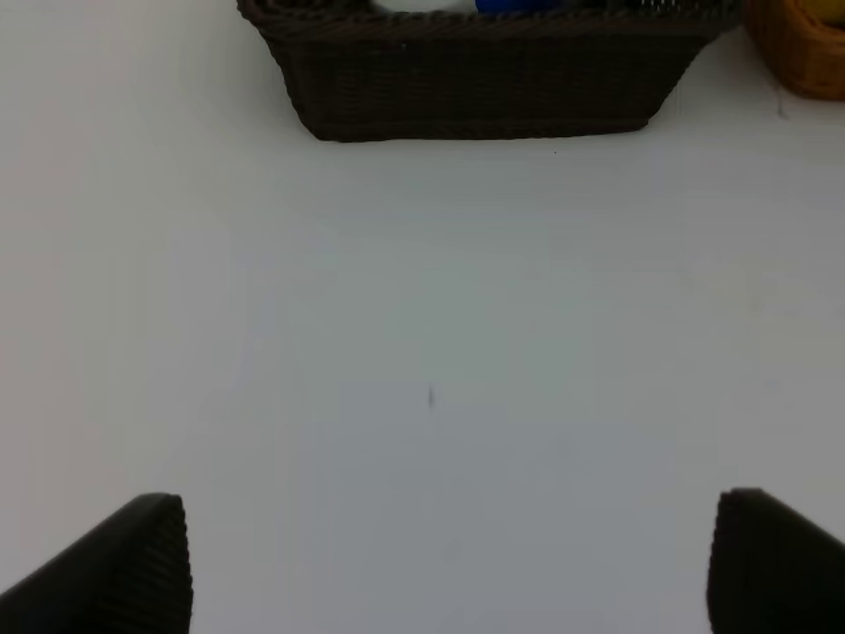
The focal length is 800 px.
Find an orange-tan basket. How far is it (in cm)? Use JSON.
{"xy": [807, 53], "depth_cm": 54.7}
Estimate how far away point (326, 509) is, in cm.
38.6
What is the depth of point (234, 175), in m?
0.512
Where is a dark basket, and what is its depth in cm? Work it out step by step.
Location: (489, 87)
Endpoints: (281, 71), (684, 71)
Size in the image = 684 - 281 = 403 px
Real size ≈ 25.1 cm
Depth = focal length × real size / size in the image = 800 × 25.1 / 403 = 49.8 cm
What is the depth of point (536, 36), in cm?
46.1
